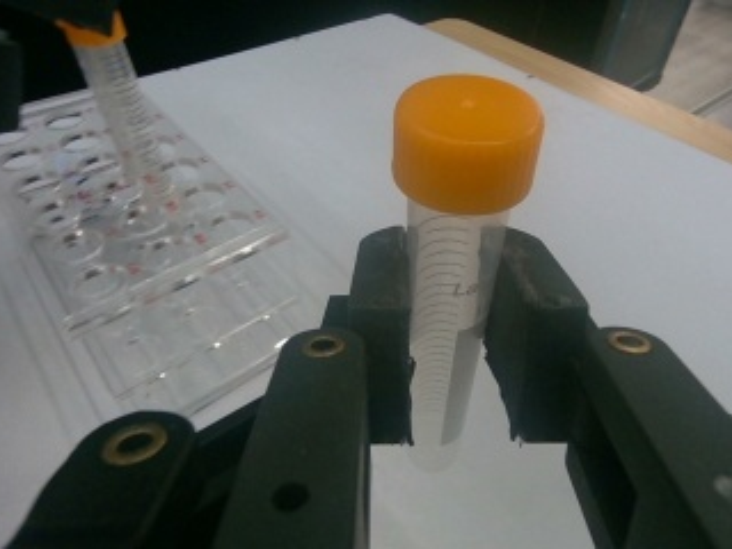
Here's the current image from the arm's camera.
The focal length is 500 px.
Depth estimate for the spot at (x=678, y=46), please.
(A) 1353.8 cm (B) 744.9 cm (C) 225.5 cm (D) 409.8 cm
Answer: C
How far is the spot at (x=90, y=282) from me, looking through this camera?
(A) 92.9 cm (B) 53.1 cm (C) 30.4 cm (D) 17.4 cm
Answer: D
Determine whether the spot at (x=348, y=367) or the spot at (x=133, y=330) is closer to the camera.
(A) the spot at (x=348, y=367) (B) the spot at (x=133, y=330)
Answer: A
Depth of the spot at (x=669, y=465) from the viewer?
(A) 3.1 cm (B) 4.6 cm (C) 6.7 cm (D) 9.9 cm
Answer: B
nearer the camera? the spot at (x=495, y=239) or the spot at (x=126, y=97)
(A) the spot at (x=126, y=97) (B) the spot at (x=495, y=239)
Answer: B
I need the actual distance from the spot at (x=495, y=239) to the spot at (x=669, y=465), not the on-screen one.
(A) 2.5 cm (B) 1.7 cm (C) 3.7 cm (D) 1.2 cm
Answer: C
